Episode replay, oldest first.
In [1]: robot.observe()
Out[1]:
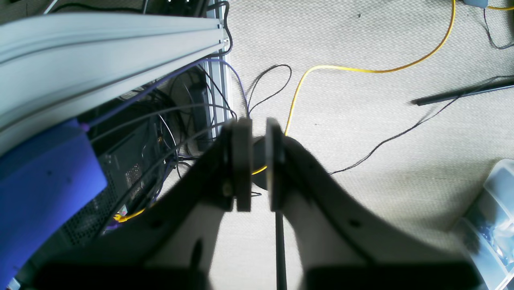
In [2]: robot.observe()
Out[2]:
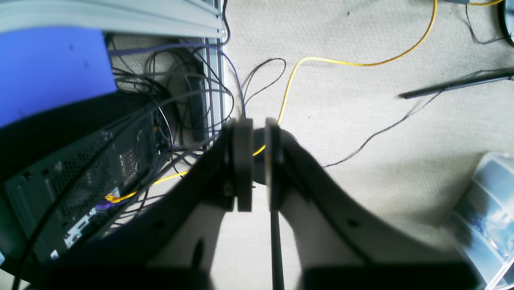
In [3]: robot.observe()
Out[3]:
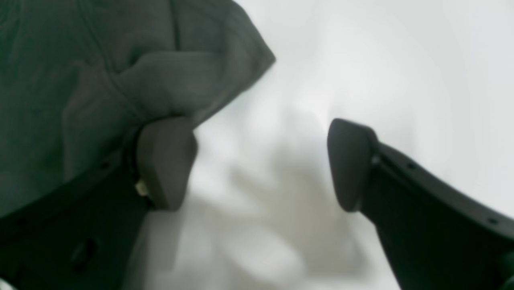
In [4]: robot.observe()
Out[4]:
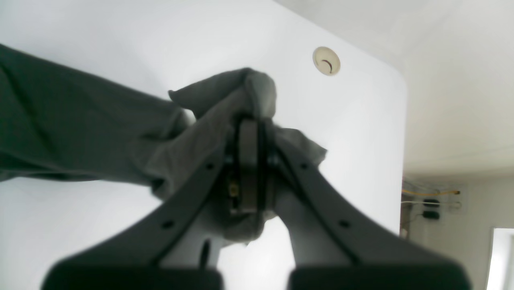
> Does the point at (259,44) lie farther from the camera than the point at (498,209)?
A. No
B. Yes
A.
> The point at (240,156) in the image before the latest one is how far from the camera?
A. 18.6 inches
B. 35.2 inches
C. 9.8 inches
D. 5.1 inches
D.
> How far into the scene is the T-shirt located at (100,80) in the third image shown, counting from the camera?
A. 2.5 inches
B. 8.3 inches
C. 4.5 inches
C.
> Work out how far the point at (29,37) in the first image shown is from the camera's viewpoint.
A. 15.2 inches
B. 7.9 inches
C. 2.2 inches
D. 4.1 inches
D.
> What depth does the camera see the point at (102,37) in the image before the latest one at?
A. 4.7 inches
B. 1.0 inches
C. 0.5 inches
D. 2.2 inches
A.
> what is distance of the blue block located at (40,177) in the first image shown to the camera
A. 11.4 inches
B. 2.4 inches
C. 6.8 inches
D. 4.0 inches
D.
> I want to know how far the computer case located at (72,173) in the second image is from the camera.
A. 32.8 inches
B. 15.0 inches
B.
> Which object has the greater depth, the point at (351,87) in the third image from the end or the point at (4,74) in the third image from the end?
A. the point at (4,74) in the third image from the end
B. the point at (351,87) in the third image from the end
B.
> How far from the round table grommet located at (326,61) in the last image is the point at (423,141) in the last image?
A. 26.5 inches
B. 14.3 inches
A.
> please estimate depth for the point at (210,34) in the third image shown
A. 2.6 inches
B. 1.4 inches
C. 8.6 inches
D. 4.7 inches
D.
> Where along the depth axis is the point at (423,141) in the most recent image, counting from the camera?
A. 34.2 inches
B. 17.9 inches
A.
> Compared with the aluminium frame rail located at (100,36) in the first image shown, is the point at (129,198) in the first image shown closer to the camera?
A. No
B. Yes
A.
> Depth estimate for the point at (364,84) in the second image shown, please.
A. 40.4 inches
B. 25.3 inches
B.
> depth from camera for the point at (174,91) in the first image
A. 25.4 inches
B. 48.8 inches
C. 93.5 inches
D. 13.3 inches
A.
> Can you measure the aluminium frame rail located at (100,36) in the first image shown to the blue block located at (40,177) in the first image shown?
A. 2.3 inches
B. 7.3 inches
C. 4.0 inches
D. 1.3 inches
C.
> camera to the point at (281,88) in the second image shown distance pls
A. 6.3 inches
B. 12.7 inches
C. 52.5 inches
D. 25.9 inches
D.
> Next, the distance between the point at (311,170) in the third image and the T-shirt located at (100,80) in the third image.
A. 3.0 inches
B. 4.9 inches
B.
